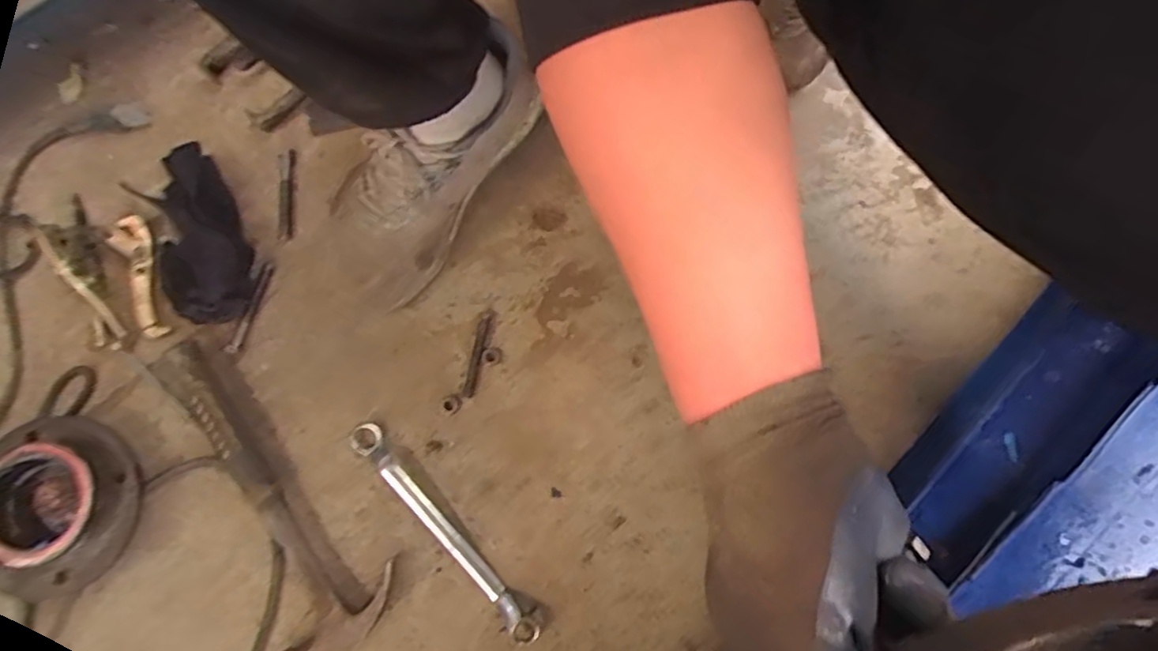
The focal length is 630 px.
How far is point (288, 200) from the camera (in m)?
0.64
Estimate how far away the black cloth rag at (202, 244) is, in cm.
61.8
